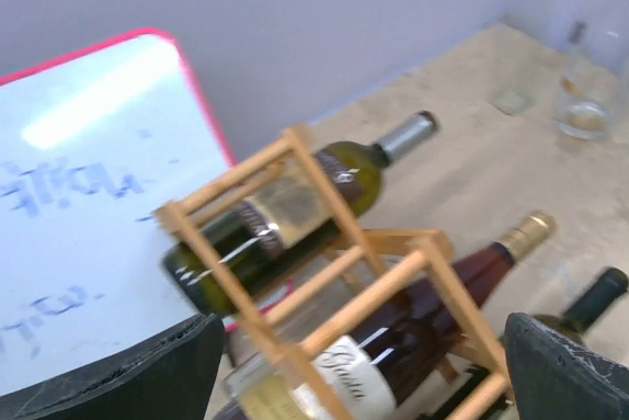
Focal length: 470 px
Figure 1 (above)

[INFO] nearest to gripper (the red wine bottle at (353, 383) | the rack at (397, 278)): the rack
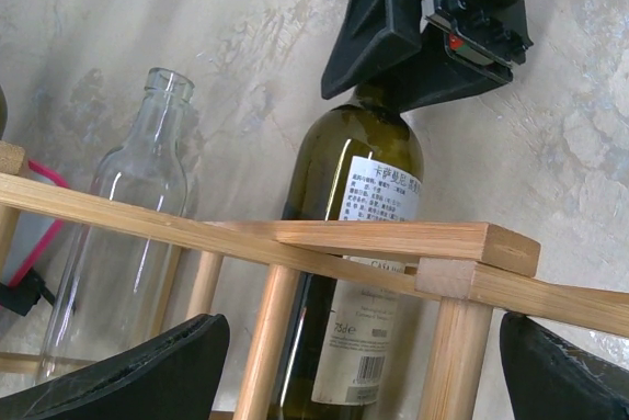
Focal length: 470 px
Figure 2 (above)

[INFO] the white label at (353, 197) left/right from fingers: 0.9 cm left
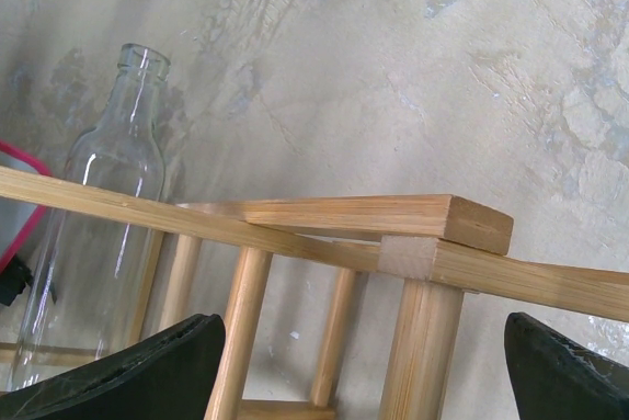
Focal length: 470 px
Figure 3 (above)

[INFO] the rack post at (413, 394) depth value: 10.1 cm
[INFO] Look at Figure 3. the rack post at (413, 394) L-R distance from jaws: 1.4 cm right
